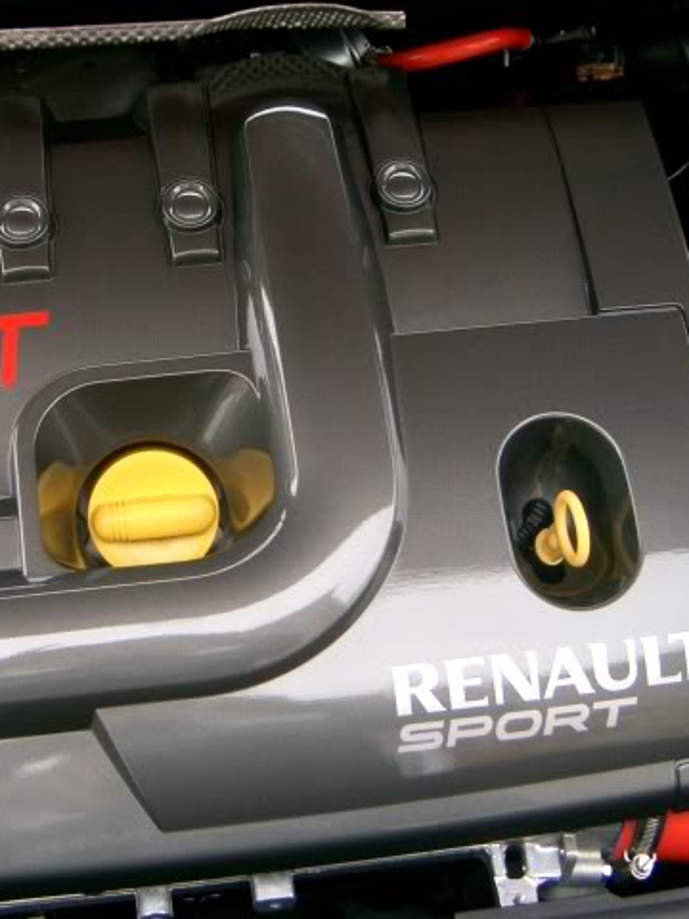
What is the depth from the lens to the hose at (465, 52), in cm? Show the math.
Edge pixels: (382, 64), (531, 32)
Physical size across the line of sight: about 8.3 cm
Apparent size = sqrt((531 - 382)^2 + (64 - 32)^2) = 152 px
Focal length: about 1380 px
Depth = focal length * physical size / apparent size = 1380 * 8.3 / 152 = 75.4 cm
